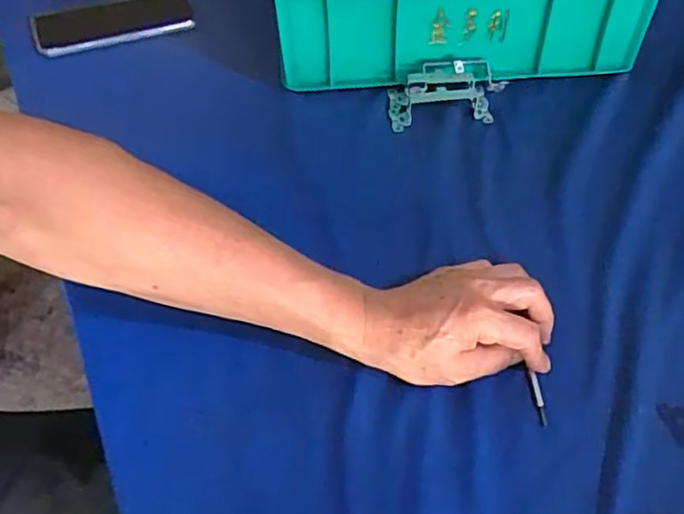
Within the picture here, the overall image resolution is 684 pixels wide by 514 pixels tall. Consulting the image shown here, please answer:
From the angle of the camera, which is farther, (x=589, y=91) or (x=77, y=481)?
(x=589, y=91)

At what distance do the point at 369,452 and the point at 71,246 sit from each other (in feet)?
0.73

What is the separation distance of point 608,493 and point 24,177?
39.3 cm

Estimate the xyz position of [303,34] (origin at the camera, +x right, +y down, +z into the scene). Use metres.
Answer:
(-0.037, -0.222, 0.637)

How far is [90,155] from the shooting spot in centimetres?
39.7

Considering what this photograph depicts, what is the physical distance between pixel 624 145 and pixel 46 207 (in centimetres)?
50.9

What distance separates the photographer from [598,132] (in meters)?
0.63

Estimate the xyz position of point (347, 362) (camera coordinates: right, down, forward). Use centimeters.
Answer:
(0.6, 7.3, 47.9)

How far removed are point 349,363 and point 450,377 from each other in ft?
0.24

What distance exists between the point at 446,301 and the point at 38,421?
388mm

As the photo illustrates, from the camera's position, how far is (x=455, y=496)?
0.42 m

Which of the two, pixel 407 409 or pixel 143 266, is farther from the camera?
pixel 407 409

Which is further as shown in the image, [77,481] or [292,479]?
[77,481]

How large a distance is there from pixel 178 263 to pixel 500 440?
23.8 cm

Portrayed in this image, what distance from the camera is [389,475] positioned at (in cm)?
43.4

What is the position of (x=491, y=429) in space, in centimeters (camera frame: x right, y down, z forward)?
(10.3, 11.5, 44.7)

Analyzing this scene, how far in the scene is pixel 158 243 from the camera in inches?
16.23

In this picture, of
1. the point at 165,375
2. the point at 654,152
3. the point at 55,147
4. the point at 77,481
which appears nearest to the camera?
the point at 55,147

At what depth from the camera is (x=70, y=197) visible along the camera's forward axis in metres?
0.39

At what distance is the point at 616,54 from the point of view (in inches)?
26.08

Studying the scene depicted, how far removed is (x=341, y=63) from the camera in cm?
66.2

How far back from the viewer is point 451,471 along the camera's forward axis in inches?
16.96

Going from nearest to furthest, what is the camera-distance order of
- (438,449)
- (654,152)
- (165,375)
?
(438,449)
(165,375)
(654,152)
